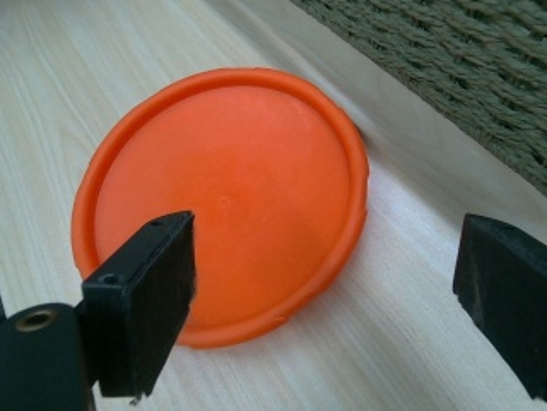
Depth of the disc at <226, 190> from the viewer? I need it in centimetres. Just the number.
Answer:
19.8
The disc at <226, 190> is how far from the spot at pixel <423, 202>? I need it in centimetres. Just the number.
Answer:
9.9
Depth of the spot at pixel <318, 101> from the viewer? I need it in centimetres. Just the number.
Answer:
18.9
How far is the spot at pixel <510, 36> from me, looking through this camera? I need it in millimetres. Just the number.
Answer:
132
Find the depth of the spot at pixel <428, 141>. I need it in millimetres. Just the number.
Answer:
189
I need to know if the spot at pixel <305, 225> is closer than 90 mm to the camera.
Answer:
no
